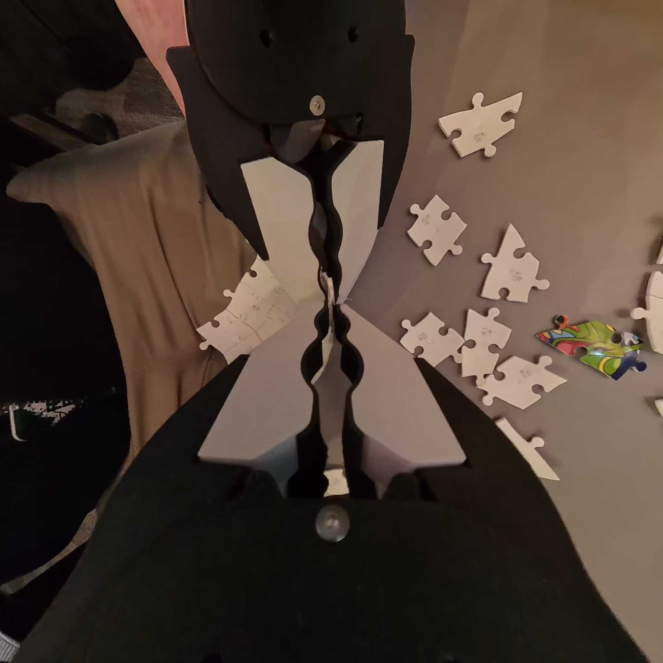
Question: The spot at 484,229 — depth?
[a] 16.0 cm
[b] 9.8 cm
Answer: [a] 16.0 cm

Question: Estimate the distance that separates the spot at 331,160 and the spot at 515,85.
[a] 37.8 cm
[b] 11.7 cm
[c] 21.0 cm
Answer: [b] 11.7 cm

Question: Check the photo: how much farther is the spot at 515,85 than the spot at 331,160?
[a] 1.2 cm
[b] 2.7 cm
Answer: [b] 2.7 cm

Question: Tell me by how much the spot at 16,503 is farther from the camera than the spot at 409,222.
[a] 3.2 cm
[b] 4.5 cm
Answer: [a] 3.2 cm

